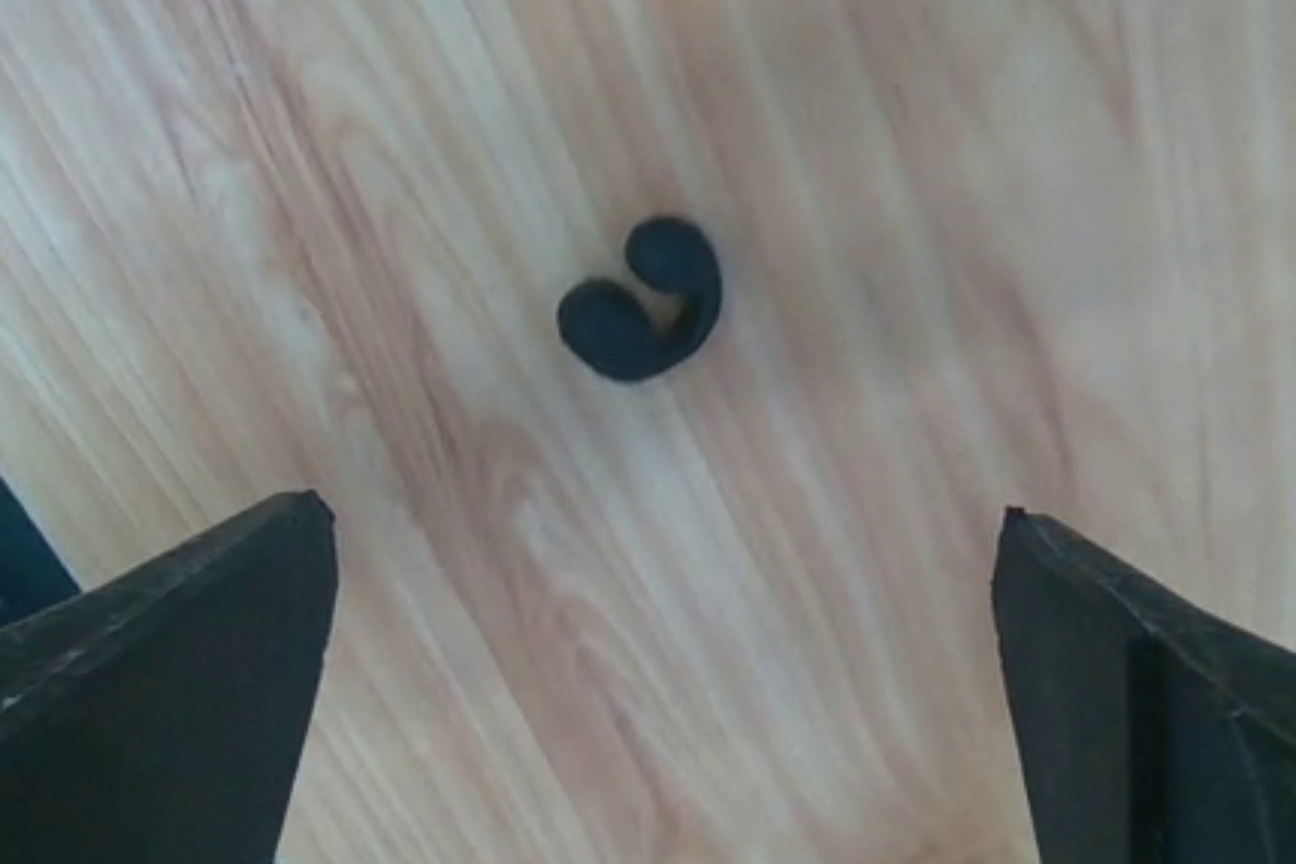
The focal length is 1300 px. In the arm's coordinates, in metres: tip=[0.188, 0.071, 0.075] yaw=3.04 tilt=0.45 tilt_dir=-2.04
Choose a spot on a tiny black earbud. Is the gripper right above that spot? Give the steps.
Tiny black earbud: pixel (629, 348)
Where the gripper would land: (611, 337)
Offset right in the image ≈ 0.002 m
Offset up in the image ≈ -0.003 m
Image right, in the arm's axes = (cos(yaw), sin(yaw)) = (cos(3.04), sin(3.04)) = (-0.995, 0.101)
Image up, in the arm's axes = (-sin(yaw), cos(yaw)) = (-0.101, -0.995)
Move = offset right · image right + offset up · image up = 0.002 · (-0.995, 0.101) + (-0.003) · (-0.101, -0.995) = (-0.002, 0.003) m
Goal = tip + move = (0.188, 0.071) + (-0.002, 0.003) = (0.186, 0.074) m
Distance to move = √((-0.002)² + 0.003²) = 0.004 m
Lined up (within 0.02 m)? 0.004 < 0.02, so yes
